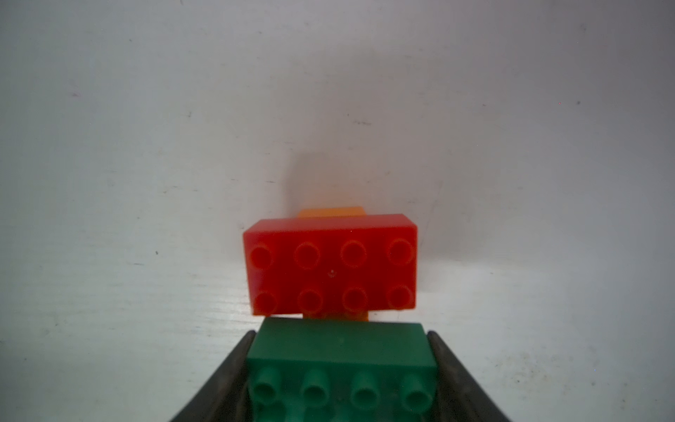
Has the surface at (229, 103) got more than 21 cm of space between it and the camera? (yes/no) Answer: No
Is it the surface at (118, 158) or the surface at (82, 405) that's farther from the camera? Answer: The surface at (82, 405)
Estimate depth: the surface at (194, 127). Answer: Approx. 11.3 cm
